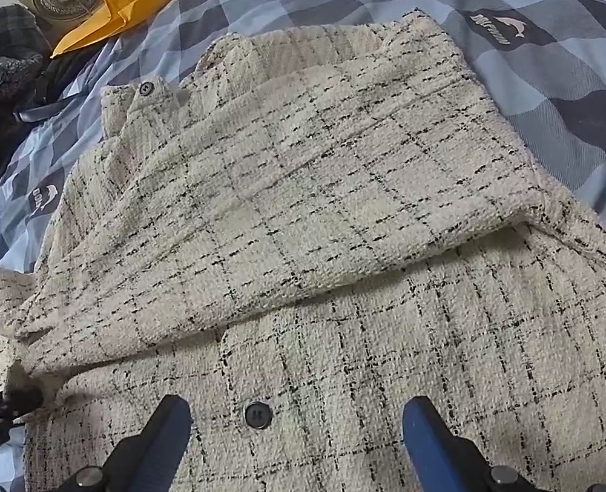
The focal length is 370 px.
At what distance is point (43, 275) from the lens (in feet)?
1.159

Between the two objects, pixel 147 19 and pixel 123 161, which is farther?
pixel 147 19

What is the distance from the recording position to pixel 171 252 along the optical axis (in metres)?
0.247

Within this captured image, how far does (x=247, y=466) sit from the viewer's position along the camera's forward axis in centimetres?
16.3

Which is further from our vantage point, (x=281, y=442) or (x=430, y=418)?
(x=281, y=442)

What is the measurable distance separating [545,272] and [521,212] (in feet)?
0.107

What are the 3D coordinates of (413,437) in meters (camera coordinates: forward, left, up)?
(0.101, -0.035, -0.059)

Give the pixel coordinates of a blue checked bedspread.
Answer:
(597, 94)

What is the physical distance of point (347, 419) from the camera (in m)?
0.159

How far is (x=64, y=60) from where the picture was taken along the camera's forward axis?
656 mm

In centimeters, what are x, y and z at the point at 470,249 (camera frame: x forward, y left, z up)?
(17.6, -8.5, 0.1)

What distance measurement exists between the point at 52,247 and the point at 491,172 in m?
0.434

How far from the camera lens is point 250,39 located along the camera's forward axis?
307mm

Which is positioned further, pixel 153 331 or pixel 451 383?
pixel 153 331

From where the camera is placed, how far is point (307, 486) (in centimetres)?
15.0

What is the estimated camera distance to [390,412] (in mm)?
155

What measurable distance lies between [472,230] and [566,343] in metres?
0.073

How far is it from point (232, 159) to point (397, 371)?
179 mm
